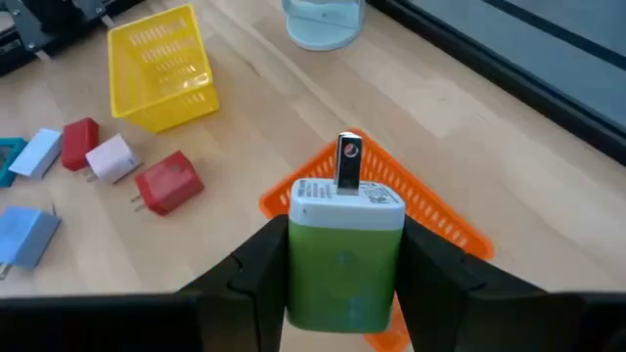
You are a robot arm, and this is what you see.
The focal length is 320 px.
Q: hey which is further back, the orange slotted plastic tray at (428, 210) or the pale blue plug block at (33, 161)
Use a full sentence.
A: Depth comparison of the orange slotted plastic tray at (428, 210) and the pale blue plug block at (33, 161): the farther is the pale blue plug block.
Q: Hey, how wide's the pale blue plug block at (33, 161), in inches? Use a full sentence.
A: To grasp the pale blue plug block at (33, 161), the gripper must open about 1.4 inches.
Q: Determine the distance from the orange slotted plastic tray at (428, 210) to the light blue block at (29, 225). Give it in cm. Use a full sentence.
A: Taking depth into account, the orange slotted plastic tray at (428, 210) and the light blue block at (29, 225) are 38.7 centimetres apart.
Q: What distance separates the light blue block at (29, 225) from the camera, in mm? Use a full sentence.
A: The camera sees the light blue block at (29, 225) at a depth of 319 millimetres.
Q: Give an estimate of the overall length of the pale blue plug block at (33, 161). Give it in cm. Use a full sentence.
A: The true length of the pale blue plug block at (33, 161), not its pixel size, is 6.1 centimetres.
